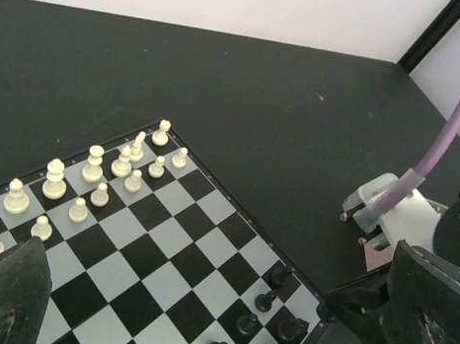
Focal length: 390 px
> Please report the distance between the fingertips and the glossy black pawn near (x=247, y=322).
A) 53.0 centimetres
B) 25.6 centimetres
B
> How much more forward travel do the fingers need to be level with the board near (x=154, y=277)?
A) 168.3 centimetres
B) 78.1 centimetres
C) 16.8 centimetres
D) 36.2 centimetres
C
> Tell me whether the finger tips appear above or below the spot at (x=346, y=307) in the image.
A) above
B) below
A
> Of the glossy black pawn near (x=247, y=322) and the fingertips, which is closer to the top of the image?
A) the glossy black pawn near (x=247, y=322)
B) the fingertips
B
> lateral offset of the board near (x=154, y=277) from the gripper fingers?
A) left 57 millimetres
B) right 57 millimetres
A
